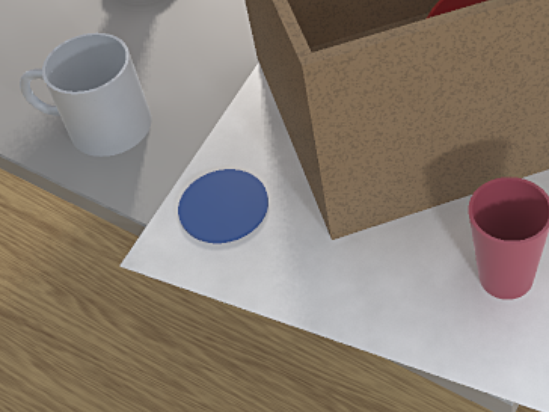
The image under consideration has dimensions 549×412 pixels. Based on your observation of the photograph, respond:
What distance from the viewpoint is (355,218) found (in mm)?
873

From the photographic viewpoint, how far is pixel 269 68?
96.1cm

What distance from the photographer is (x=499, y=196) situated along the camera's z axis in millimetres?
795

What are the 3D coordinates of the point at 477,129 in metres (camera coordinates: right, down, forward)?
(0.174, -0.066, 0.828)

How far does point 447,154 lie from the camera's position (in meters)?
0.84

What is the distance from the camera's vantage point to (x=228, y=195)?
0.93 metres

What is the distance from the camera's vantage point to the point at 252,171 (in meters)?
0.95

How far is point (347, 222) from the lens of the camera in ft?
2.87

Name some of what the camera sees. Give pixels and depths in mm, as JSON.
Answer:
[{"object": "coaster", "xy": [223, 206], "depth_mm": 926}, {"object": "mug", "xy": [97, 110], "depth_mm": 943}, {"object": "cup", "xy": [510, 221], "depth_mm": 815}]

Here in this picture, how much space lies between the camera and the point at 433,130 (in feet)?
2.67

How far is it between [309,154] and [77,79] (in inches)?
11.54

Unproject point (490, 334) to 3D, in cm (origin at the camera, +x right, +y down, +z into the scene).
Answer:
(18.0, 10.7, 80.6)
